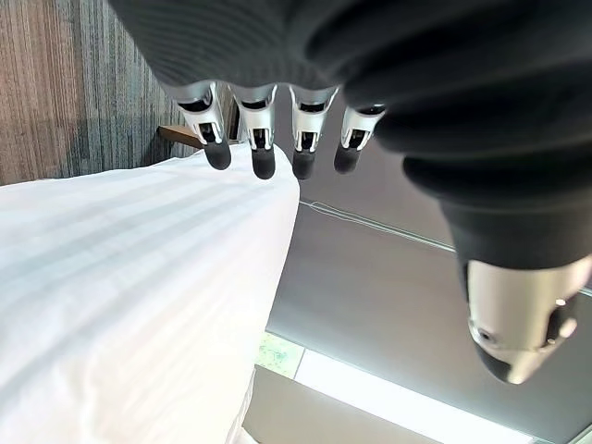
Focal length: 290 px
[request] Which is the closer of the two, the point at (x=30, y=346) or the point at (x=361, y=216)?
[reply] the point at (x=30, y=346)
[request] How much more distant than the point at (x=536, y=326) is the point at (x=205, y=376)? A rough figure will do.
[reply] approximately 36 cm
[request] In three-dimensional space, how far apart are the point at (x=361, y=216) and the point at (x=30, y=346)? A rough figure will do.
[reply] approximately 125 cm
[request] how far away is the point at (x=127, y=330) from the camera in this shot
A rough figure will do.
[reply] approximately 24 cm
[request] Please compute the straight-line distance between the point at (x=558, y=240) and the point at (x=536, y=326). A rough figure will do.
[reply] approximately 3 cm
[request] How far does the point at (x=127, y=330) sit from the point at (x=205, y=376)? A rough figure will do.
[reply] approximately 24 cm
